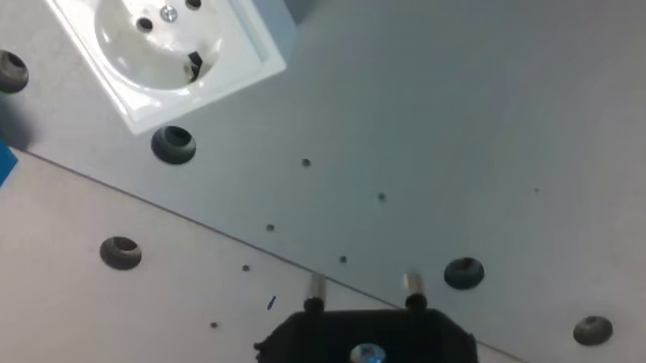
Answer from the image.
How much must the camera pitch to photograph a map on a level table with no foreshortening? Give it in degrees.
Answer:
28°
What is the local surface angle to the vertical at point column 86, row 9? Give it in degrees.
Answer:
86°
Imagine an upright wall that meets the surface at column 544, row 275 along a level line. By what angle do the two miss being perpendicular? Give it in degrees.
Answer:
0°
